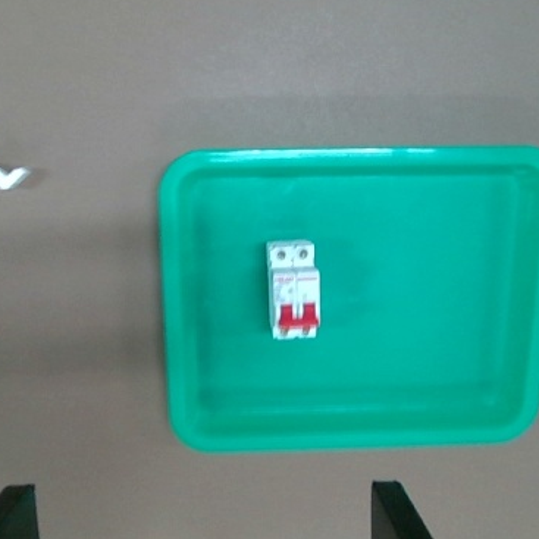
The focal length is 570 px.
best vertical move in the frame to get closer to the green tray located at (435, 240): up
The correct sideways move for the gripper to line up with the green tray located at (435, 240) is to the right.
